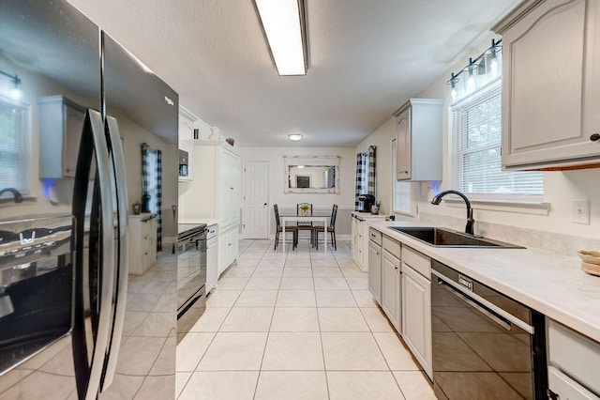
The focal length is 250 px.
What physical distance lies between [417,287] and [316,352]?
915 mm

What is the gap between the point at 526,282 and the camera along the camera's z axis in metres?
0.97

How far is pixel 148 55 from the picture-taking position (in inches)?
90.4

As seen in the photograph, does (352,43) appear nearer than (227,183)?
Yes

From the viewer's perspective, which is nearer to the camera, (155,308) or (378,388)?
(155,308)

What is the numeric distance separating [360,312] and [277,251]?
2946mm

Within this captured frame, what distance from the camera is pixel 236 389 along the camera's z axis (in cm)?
158

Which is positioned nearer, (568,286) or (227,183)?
(568,286)

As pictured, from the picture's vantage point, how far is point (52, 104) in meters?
0.60

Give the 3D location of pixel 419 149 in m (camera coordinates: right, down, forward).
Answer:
(1.26, -0.53, 2.62)

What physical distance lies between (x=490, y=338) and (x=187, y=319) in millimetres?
2181

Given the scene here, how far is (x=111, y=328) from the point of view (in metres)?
0.74

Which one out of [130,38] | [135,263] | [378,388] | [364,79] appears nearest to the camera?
[135,263]

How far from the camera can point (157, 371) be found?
1001 millimetres

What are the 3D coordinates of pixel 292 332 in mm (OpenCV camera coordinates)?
(-70, 1162, 2186)

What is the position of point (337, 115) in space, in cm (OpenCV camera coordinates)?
(62, -137, 404)

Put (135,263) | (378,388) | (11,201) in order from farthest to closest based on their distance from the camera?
1. (378,388)
2. (135,263)
3. (11,201)

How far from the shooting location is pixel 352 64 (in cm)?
245

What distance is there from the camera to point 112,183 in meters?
0.72

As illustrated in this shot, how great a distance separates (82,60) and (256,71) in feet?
7.06

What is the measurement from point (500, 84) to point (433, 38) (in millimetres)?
626

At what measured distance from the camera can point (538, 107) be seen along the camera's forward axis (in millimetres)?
1215

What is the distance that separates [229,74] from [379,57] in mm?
1535
